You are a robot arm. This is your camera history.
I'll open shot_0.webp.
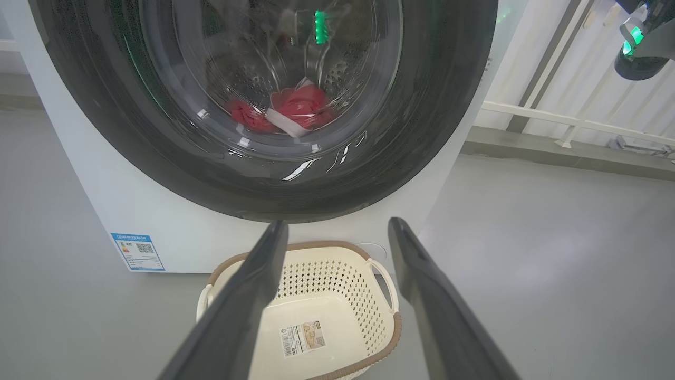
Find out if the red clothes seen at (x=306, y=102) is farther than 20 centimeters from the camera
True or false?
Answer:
True
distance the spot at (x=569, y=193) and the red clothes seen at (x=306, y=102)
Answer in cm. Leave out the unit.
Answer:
139.1
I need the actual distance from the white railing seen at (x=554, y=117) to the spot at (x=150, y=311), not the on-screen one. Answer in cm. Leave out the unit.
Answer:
202.6
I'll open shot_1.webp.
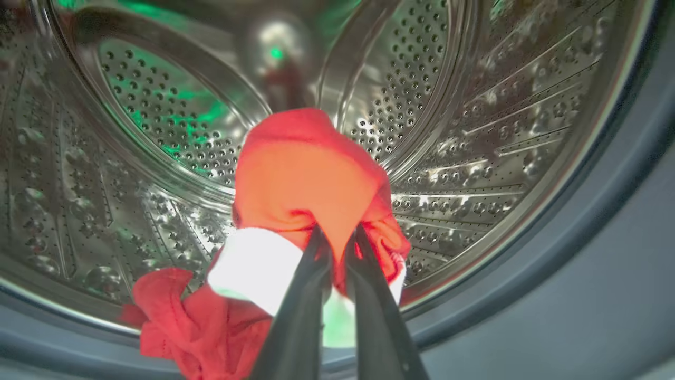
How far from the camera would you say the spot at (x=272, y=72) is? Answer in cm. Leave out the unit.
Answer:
32.7
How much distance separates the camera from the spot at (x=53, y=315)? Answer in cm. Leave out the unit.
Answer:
13.8
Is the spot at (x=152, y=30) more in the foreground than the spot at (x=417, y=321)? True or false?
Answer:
False
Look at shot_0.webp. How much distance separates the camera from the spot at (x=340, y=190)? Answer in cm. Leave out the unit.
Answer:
38.6
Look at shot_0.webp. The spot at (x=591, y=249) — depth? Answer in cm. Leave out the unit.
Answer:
87.4
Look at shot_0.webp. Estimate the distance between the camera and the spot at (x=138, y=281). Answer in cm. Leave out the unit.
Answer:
54.8
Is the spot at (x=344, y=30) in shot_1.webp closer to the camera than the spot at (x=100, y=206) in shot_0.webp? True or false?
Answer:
True
